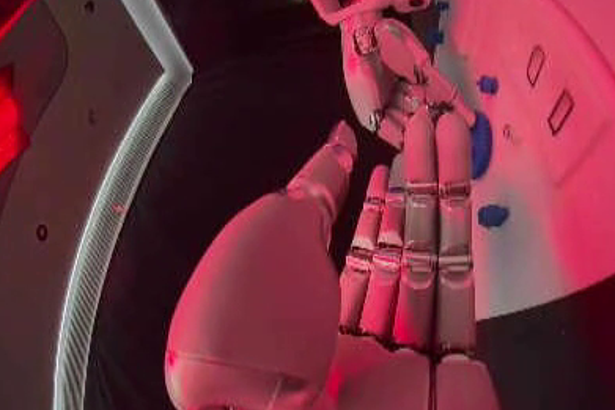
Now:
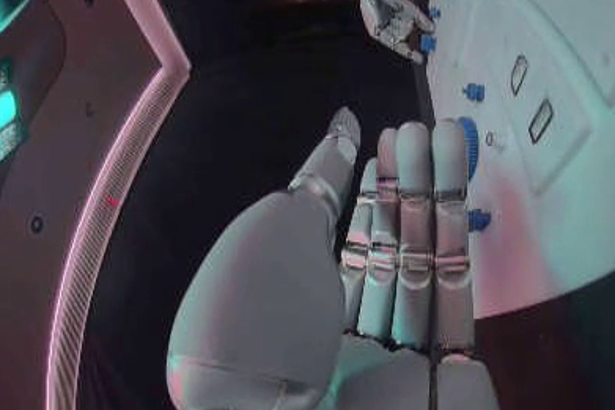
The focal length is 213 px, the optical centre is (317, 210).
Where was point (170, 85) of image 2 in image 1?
[173, 90]
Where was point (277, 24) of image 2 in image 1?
[279, 25]
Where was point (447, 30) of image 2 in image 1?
[456, 22]
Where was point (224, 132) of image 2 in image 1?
[228, 135]
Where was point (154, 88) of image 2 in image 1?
[157, 93]
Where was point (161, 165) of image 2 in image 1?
[165, 170]
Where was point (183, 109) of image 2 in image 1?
[186, 113]
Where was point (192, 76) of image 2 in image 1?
[195, 80]
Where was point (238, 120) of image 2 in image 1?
[242, 122]
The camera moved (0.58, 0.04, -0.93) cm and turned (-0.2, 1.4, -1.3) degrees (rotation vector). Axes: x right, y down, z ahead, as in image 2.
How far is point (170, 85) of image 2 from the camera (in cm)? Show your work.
Same point in image 1: (173, 90)
Lens distortion: too large to triangulate
Estimated depth ~ 112.2 cm
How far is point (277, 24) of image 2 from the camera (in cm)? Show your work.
Same point in image 1: (279, 25)
Lens distortion: too large to triangulate
Estimated depth ~ 90.9 cm
